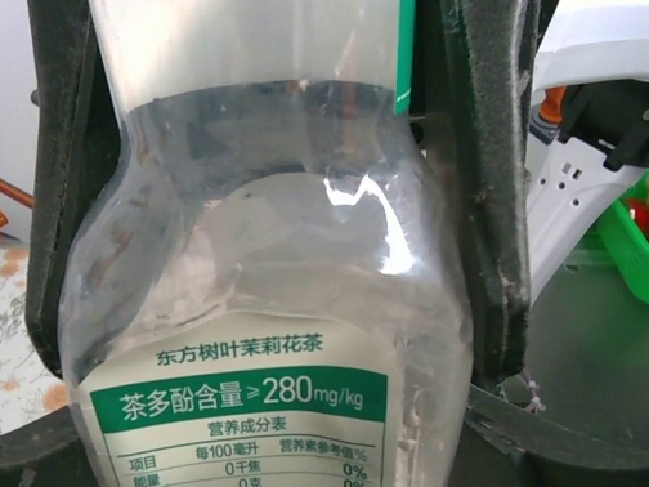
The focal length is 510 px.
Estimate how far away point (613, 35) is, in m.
0.279
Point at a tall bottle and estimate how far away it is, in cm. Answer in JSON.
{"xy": [267, 329], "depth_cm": 6.0}
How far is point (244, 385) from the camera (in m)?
0.064
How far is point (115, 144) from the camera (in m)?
0.082
